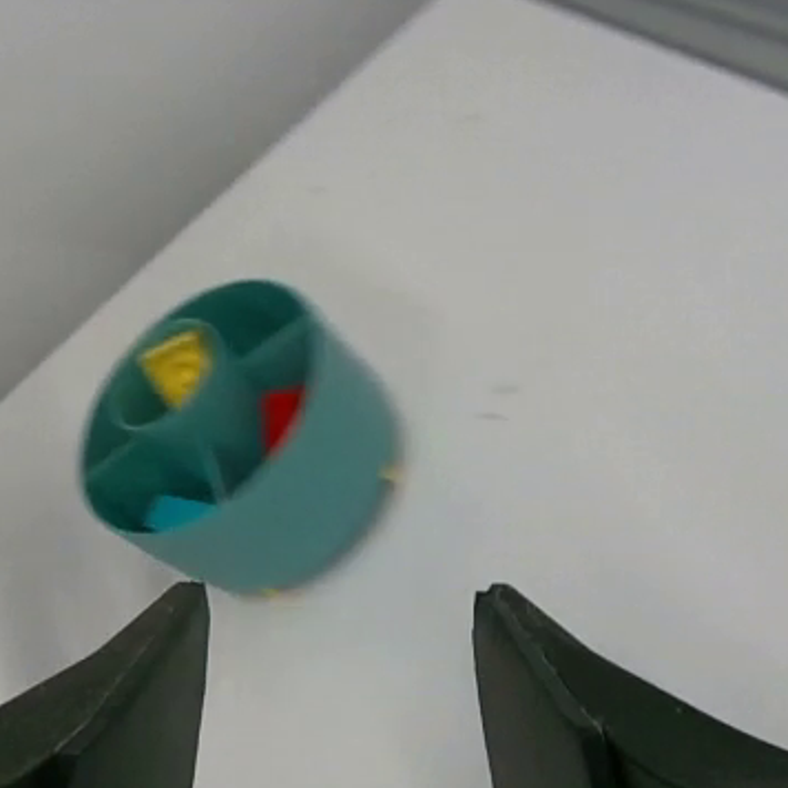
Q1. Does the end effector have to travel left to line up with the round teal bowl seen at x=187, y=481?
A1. yes

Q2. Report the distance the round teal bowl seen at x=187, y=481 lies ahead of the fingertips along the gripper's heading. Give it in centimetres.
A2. About 21.3 centimetres along the axis.

